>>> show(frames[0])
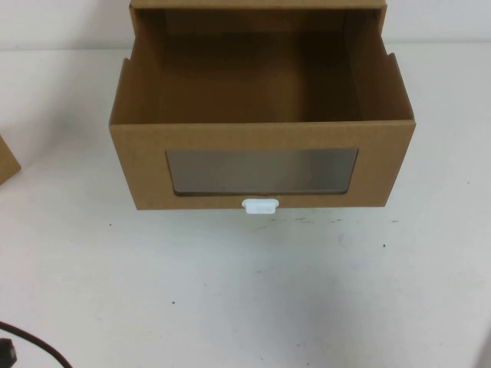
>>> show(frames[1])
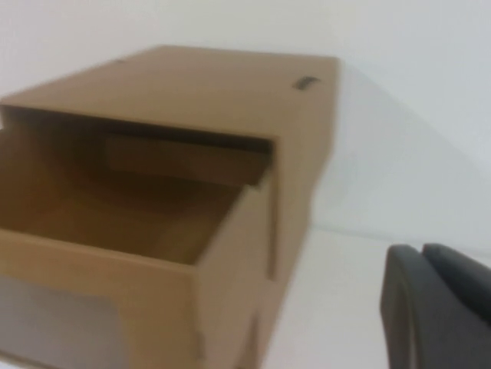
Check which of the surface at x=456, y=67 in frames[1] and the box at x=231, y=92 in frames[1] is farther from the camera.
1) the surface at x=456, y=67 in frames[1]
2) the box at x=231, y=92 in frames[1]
1
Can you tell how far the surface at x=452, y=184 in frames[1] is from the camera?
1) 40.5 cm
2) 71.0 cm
2
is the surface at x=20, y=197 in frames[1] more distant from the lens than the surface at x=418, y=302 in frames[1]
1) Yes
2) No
1
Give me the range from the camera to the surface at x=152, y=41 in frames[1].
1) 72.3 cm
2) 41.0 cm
1
